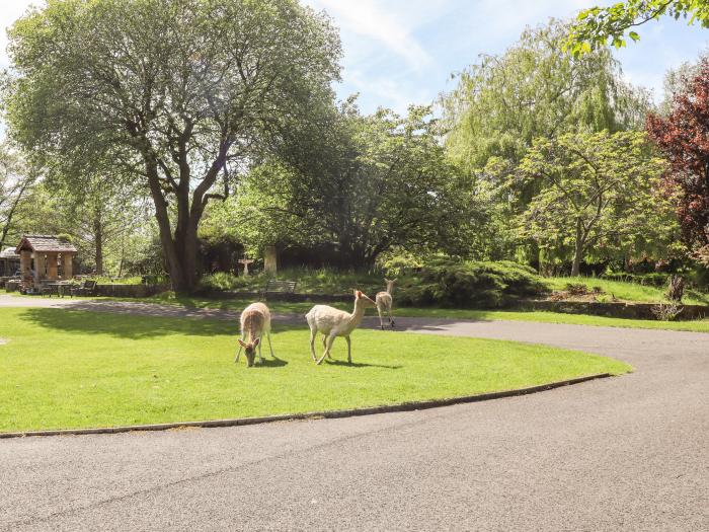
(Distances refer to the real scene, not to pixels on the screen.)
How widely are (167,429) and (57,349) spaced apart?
28.4ft

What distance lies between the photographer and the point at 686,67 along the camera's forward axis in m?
47.0

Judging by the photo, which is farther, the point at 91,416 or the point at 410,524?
the point at 91,416

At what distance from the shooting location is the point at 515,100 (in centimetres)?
3588

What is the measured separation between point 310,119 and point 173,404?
20707mm

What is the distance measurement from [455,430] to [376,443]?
126 centimetres

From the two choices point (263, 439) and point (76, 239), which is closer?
point (263, 439)

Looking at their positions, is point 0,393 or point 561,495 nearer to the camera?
point 561,495

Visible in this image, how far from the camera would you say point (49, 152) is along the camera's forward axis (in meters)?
25.1

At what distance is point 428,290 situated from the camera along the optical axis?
2525 cm

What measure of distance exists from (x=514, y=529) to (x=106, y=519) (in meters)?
3.59

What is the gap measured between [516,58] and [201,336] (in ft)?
97.3

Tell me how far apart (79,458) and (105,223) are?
44197 millimetres

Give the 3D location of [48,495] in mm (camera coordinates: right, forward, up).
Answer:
(-3040, 5359, -2271)

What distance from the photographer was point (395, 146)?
2847cm

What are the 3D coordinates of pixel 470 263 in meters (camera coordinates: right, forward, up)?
(5.49, 25.59, 0.10)

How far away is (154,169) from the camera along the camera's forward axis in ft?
92.7

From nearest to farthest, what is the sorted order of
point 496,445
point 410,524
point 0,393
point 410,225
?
1. point 410,524
2. point 496,445
3. point 0,393
4. point 410,225

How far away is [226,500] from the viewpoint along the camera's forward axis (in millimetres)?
5211

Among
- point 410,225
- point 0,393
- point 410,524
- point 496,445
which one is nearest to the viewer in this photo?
point 410,524

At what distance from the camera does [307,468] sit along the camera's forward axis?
6.04 meters

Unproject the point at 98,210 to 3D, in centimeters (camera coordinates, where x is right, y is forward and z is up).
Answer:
(-1504, 3177, 328)

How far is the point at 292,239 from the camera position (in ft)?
105
